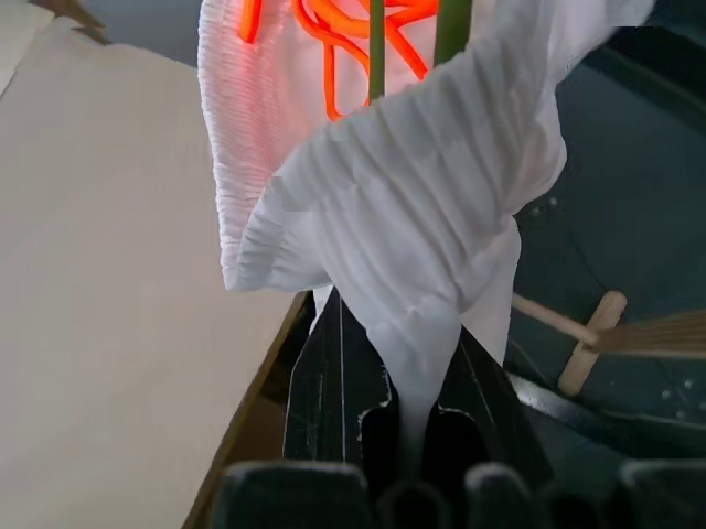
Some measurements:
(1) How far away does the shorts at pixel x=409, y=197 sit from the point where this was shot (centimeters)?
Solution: 6.1 cm
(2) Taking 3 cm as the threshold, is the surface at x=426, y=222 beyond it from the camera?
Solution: Yes
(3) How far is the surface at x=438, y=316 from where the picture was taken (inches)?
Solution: 2.5 in
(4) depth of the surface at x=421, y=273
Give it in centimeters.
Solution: 6.3 cm
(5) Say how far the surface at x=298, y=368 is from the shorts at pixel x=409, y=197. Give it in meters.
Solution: 0.029 m
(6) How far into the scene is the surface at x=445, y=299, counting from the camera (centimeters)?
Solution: 6.3 cm
